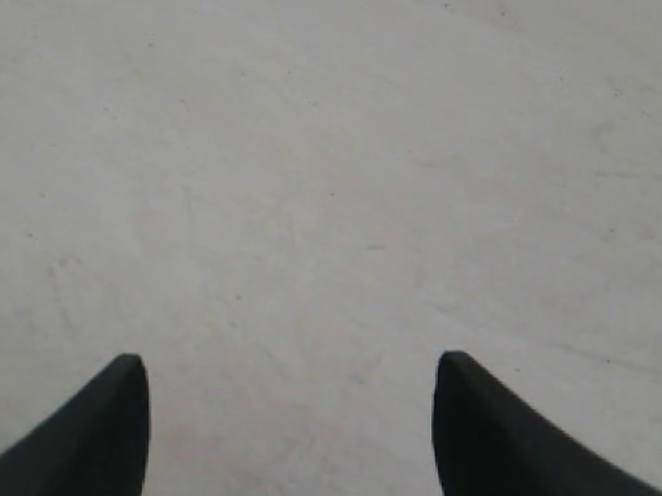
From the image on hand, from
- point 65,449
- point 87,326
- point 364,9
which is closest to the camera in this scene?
point 65,449

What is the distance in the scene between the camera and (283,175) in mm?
199

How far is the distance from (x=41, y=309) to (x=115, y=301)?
0.066ft

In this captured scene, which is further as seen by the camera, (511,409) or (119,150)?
(119,150)

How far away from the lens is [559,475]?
79 mm

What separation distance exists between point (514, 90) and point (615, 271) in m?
0.067

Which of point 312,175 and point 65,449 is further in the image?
point 312,175

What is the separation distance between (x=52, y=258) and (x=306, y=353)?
78 millimetres

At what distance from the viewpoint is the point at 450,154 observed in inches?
8.20

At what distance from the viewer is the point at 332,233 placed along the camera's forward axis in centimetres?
19.5

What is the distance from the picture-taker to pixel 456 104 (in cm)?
21.5

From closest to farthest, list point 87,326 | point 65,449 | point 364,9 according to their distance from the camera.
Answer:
point 65,449 < point 87,326 < point 364,9

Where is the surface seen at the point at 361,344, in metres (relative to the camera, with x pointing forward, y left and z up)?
(0.185, -0.009, -0.028)

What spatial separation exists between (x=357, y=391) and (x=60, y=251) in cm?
9.4

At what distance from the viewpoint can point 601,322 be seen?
19.6 cm

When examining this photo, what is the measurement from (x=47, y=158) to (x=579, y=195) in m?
0.166

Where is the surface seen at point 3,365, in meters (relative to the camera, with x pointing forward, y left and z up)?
(0.172, 0.089, -0.032)

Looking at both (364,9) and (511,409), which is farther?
(364,9)

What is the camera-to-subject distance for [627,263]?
0.667 feet

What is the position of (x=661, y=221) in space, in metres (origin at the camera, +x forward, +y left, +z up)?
(0.209, -0.104, 0.008)

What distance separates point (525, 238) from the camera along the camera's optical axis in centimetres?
20.2

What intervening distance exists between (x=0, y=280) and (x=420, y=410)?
12.3 centimetres

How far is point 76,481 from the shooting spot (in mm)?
84
